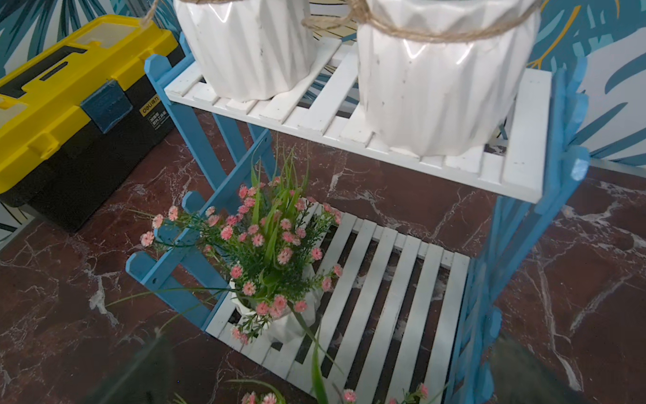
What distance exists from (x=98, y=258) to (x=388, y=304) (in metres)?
0.444

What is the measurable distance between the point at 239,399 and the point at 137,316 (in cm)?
18.3

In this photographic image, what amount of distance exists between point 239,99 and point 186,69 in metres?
0.071

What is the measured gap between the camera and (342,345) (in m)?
0.381

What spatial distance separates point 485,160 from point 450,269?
266mm

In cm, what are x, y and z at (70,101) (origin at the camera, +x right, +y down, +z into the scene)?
(-37.4, -14.1, 47.0)

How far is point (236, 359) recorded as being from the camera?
407 mm

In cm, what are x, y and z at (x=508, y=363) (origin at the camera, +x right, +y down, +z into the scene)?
(5.0, 4.0, 8.9)

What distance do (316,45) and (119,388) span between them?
0.807 ft

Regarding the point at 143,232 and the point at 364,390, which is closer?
the point at 364,390

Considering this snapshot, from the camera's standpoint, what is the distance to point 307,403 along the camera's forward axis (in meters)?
0.371

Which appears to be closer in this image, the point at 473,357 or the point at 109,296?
the point at 473,357

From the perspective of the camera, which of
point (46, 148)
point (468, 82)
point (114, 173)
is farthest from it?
point (114, 173)

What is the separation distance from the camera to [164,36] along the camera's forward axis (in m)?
0.567

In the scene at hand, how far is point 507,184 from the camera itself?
0.551ft

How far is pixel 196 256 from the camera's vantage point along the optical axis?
36.2 centimetres

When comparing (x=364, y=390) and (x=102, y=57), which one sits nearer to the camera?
(x=364, y=390)

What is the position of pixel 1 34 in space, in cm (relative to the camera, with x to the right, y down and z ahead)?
(-52.8, -25.7, 51.0)

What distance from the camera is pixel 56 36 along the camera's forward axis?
0.576 meters

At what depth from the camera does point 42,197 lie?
1.552 ft

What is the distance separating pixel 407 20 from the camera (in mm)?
130

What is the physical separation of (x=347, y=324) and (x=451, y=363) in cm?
12.0

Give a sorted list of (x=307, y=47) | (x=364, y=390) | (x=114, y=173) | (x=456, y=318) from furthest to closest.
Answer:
(x=114, y=173) > (x=456, y=318) > (x=364, y=390) > (x=307, y=47)
